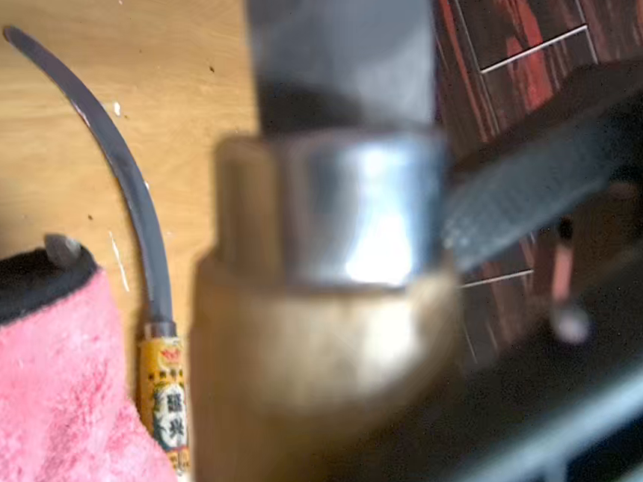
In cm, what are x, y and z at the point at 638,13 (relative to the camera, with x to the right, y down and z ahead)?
(31.5, -21.5, 50.3)

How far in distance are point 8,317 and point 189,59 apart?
253 millimetres

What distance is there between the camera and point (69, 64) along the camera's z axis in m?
0.267

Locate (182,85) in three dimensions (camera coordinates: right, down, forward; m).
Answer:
(-0.098, -0.103, 0.345)

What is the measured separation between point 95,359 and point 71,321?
1.8 centimetres

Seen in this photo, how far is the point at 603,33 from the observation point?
0.519m

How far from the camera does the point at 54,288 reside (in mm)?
163

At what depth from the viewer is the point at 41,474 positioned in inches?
6.40

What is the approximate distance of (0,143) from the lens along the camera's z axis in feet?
0.740

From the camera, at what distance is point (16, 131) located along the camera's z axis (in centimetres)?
23.3

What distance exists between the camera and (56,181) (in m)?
0.246

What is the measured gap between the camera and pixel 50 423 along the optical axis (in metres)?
0.166

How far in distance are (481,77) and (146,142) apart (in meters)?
0.416

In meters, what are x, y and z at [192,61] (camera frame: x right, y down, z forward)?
(-0.095, -0.124, 0.361)

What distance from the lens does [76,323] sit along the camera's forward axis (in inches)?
6.69
